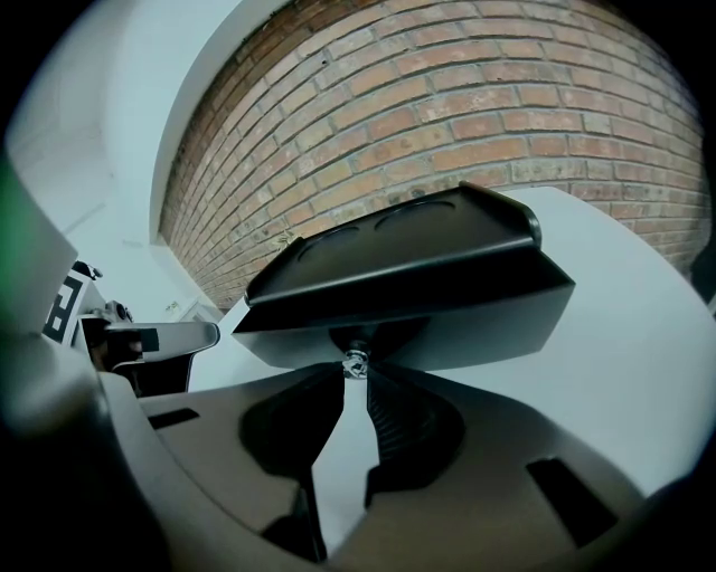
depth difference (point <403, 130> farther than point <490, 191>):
18 cm
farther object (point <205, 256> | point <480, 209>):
Point <205, 256>
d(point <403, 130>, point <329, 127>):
18 cm
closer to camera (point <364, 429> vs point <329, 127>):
Point <364, 429>
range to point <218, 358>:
23 cm
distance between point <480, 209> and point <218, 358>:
41 cm
